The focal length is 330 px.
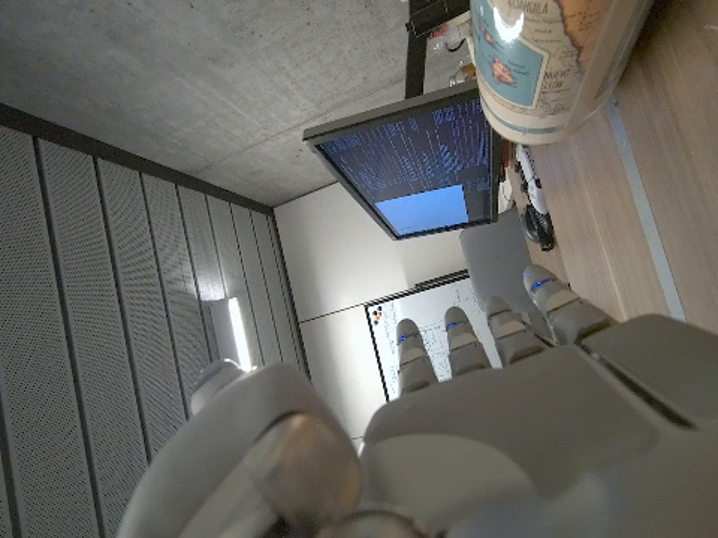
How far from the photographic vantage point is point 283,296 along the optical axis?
93.99 inches

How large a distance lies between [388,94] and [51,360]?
160.5 centimetres

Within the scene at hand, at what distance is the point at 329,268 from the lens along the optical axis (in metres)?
2.403

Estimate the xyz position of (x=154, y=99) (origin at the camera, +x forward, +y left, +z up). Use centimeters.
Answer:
(142.0, 78.3, 60.4)

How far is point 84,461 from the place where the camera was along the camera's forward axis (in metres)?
1.147

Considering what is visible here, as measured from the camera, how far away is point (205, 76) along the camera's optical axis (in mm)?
1356

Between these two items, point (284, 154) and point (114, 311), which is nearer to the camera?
point (114, 311)

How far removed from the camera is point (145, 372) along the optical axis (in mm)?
1414

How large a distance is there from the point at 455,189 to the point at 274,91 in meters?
1.007

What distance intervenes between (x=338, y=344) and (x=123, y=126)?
1.536 meters

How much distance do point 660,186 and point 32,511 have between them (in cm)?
153.0

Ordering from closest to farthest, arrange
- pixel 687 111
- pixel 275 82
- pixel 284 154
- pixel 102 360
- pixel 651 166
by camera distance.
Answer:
pixel 687 111
pixel 651 166
pixel 102 360
pixel 275 82
pixel 284 154

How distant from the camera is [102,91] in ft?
4.413

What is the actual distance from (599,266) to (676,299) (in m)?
0.135

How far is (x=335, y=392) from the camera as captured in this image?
2.258 m

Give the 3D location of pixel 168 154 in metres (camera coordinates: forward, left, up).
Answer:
(1.758, 0.916, 0.508)

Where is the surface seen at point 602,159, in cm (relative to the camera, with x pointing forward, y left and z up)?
(27.2, -21.2, 8.8)

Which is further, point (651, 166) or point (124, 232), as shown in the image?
point (124, 232)

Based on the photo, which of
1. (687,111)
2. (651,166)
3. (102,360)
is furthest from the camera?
(102,360)

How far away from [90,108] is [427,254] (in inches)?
67.37

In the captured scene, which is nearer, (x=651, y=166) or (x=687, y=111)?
(x=687, y=111)

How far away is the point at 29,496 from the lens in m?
1.014

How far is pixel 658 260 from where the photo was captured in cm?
21.9
